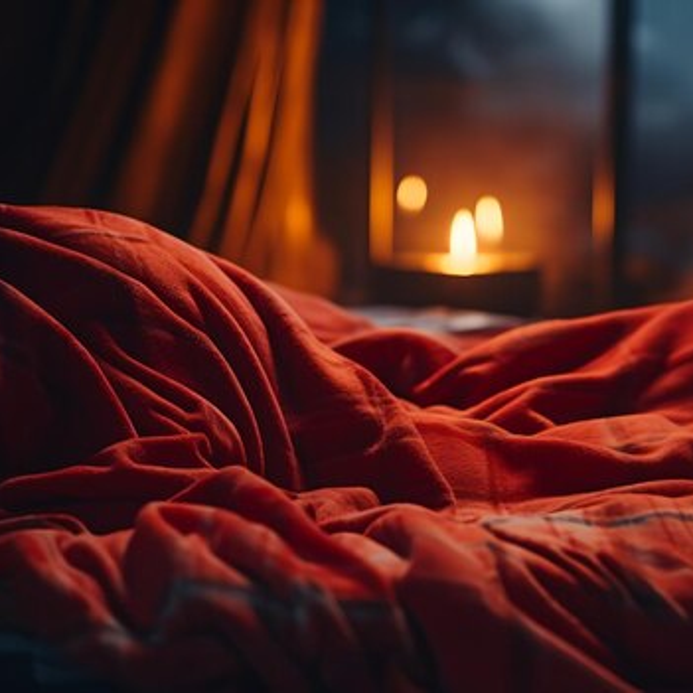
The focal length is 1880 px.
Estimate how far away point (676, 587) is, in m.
0.784
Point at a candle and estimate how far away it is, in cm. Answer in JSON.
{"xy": [461, 263], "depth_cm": 139.1}
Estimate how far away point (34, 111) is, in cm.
128.7
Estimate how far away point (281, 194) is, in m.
1.361
